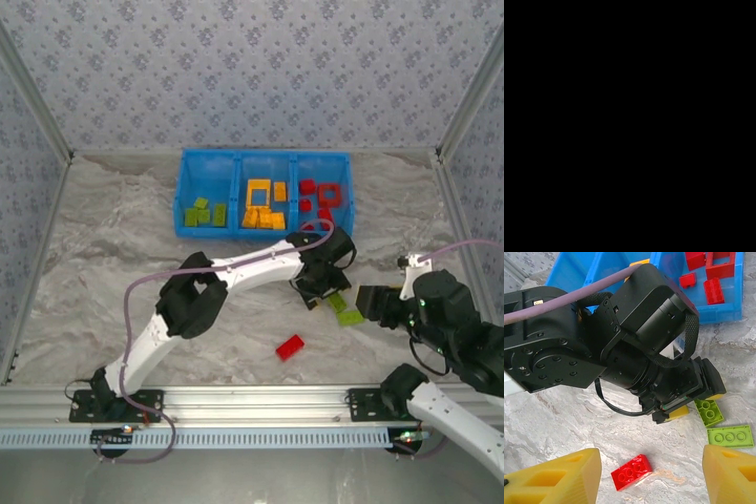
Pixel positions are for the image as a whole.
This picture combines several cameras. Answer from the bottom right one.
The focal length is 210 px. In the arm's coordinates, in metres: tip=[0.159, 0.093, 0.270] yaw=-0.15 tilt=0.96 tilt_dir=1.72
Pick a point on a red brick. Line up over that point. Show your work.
Red brick: at (631, 470)
Going straight down, the gripper lands at: (718, 470)
Gap right in the image ≈ -0.137 m
Gap up in the image ≈ 0.004 m
Image right, in the arm's axes = (cos(yaw), sin(yaw)) = (cos(-0.15), sin(-0.15)) = (0.989, -0.149)
Image up, in the arm's axes = (-sin(yaw), cos(yaw)) = (0.149, 0.989)
Move = gap right · image right + gap up · image up = -0.137 · (0.989, -0.149) + 0.004 · (0.149, 0.989) = (-0.135, 0.024) m
Goal = tip + move = (0.159, 0.093) + (-0.135, 0.024) = (0.024, 0.117) m
Length of the move = √((-0.135)² + 0.024²) = 0.137 m
Lined up before the move (within 0.02 m)? 0.137 ≥ 0.02, so no
